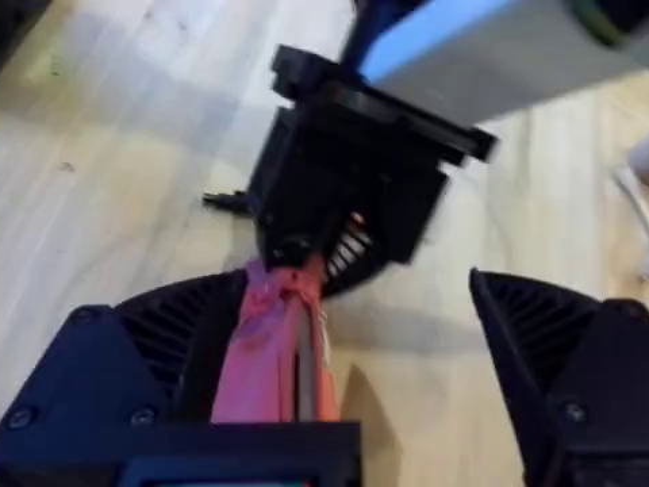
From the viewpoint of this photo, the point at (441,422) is 35.0 cm away.
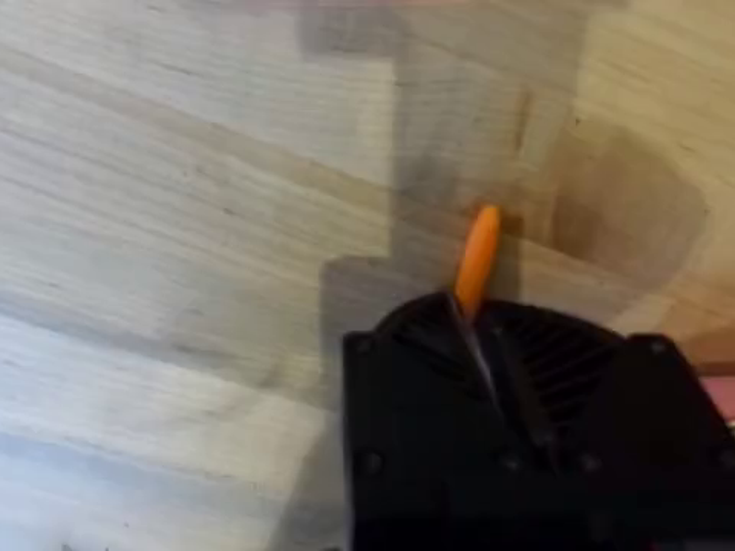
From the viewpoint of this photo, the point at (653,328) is 22.4 cm away.
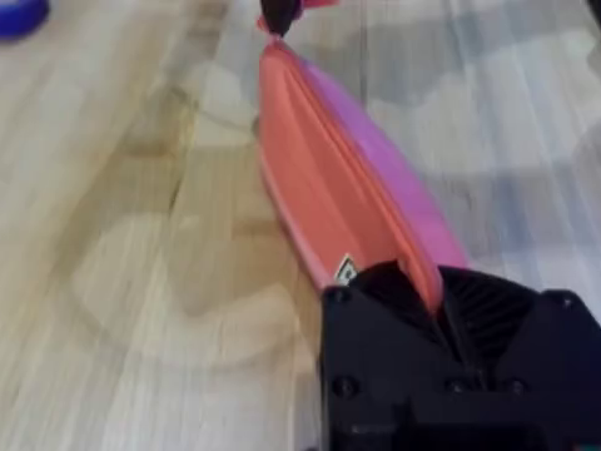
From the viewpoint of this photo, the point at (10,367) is 25.4 cm away.
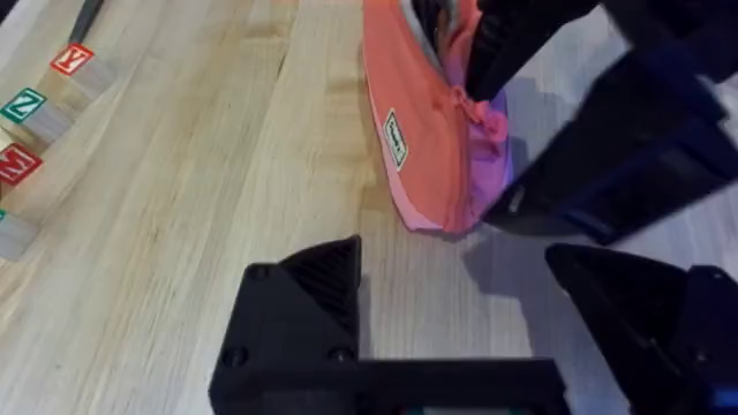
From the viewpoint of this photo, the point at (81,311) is 29.3 cm away.
